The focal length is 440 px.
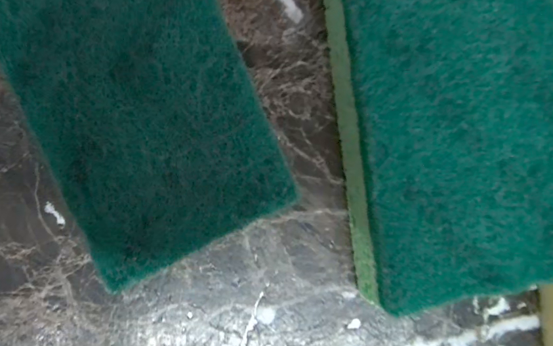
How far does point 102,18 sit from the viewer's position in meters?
0.12

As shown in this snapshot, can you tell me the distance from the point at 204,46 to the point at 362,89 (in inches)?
2.05

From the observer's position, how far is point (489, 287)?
0.17 metres

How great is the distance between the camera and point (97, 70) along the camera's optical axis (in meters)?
0.13

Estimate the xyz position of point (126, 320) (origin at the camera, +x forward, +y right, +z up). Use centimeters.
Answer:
(16.1, -5.6, -5.0)

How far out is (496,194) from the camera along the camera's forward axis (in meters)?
0.16

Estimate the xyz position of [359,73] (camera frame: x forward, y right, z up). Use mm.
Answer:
(146, 25, 30)

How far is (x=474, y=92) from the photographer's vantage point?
156 mm

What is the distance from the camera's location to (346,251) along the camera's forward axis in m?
0.18

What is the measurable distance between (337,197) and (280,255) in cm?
2.9

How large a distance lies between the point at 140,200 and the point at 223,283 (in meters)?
0.05

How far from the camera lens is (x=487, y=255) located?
166mm

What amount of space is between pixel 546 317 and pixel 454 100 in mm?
93

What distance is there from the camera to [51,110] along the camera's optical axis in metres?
0.12

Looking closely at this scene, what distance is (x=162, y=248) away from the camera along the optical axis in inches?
5.50

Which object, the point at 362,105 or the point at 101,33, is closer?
the point at 101,33

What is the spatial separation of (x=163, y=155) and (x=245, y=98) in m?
0.03

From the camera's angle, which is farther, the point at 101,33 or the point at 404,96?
the point at 404,96

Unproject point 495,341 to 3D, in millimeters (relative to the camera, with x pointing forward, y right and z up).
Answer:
(197, 81, -59)

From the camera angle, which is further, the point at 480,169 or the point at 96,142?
the point at 480,169
